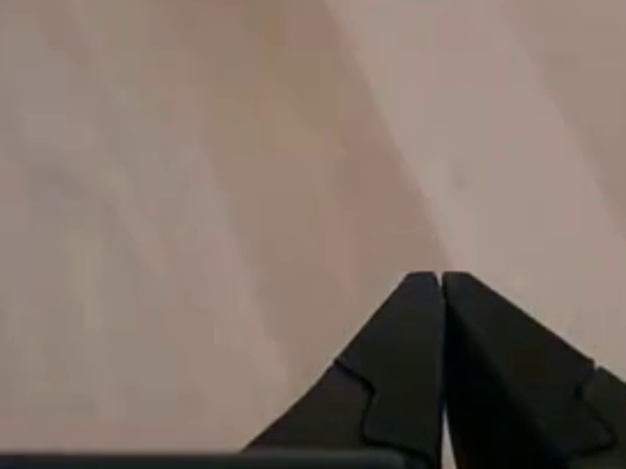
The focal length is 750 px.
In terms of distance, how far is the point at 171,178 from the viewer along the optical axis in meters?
0.20

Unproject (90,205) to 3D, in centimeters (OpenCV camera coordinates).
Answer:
(-5.6, -0.8, 19.4)

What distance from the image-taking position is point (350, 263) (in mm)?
190

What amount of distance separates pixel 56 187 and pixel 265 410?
0.256 feet

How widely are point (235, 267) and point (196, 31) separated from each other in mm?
70

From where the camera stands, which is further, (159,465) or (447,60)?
(447,60)

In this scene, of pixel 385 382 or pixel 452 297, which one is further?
pixel 452 297

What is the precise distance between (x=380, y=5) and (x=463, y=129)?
4.5 cm

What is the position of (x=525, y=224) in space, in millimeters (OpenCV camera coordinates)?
(56, -3, 193)

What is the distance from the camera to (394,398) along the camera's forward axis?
6.8cm

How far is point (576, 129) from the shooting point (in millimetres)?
201

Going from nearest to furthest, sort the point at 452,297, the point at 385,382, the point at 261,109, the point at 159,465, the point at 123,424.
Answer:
1. the point at 159,465
2. the point at 385,382
3. the point at 452,297
4. the point at 123,424
5. the point at 261,109

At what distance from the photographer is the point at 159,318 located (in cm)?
18.5

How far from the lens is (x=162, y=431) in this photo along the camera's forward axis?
178 mm

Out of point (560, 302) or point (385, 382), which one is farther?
point (560, 302)

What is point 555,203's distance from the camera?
0.20 m

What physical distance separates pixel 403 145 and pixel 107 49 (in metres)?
0.09

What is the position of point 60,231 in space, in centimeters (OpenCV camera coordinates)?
(-6.3, -0.1, 19.2)

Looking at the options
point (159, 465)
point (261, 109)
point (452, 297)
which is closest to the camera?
point (159, 465)

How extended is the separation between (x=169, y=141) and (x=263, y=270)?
0.04 metres

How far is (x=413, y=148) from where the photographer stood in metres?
0.20

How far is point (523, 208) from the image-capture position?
19.4 cm

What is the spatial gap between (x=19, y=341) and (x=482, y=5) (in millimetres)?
154
